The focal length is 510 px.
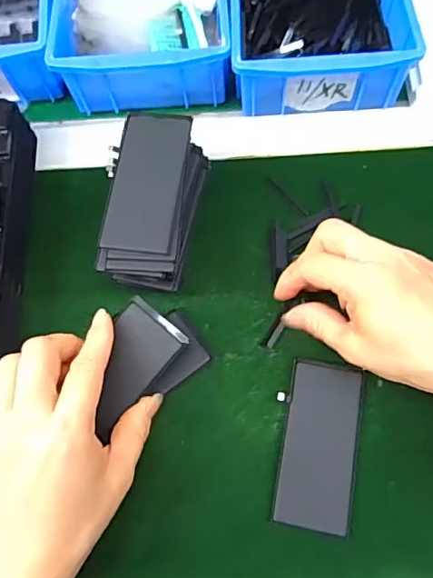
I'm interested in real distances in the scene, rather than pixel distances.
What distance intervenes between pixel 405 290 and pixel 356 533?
0.14 metres

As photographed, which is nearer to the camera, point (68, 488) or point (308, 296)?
point (68, 488)

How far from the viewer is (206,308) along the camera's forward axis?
1.151ft

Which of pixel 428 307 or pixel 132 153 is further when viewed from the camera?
pixel 132 153

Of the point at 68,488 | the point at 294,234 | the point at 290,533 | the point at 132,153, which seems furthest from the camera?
the point at 294,234

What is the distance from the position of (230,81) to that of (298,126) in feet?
0.21

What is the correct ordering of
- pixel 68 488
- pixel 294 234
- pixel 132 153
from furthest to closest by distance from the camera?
pixel 294 234
pixel 132 153
pixel 68 488

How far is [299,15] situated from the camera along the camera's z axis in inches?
16.52

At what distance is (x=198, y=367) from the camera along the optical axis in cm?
33.5

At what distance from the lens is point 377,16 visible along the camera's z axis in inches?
16.35

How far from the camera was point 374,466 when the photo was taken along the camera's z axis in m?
0.31

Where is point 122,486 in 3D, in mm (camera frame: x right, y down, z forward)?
(-52, 109, 284)

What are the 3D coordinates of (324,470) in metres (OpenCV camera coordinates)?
(0.065, 0.108, 0.307)

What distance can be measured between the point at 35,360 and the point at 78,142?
21.4cm

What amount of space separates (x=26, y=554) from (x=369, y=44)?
1.383 ft

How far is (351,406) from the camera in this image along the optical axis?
0.32 m

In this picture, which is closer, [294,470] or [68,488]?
[68,488]

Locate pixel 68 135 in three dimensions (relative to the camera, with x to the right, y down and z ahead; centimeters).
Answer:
(-12.3, -12.7, 42.1)

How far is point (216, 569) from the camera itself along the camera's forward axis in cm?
29.6

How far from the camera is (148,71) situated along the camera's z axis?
37.7 cm

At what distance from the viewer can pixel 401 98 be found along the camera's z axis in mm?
402

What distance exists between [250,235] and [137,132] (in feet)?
0.35

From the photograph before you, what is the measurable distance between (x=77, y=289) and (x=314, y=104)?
230 mm
